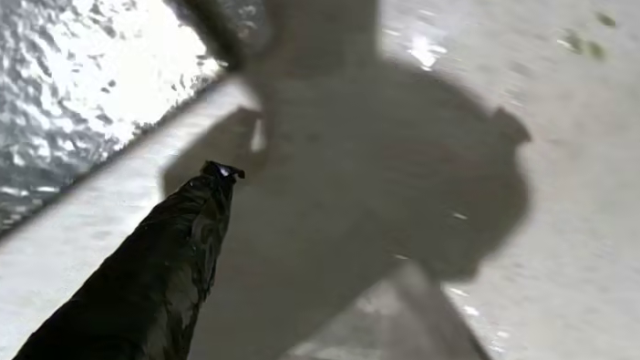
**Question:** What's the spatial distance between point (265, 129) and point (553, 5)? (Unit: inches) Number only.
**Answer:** 5.3

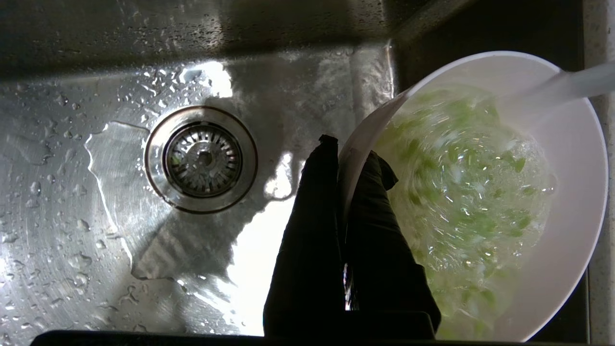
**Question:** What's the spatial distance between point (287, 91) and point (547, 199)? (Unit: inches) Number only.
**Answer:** 10.4

